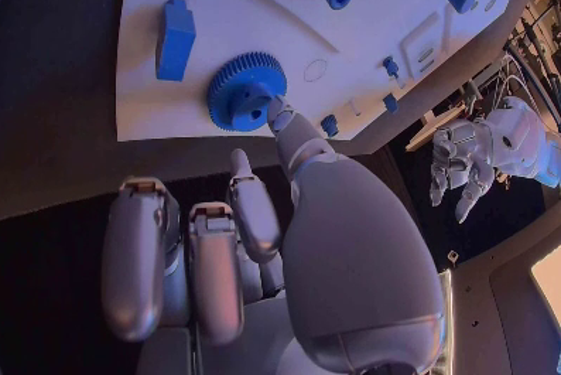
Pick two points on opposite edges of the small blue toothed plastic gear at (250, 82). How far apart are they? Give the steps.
Actual span ~ 5.3 cm
Edge pixels: (219, 127), (269, 56)
Apparent span = sqrt((269 - 219)**2 + (127 - 56)**2) = 87 px
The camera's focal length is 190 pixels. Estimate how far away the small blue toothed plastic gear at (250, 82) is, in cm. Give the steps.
Distance = focal length * actual span / apparent span = 190 * 5.3 / 87 = 11.6 cm
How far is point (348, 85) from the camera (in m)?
0.197
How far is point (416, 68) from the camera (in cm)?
21.0
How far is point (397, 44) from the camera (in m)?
0.163
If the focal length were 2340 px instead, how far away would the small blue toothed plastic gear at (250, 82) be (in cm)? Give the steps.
Distance = focal length * actual span / apparent span = 2340 * 5.3 / 87 = 142.6 cm
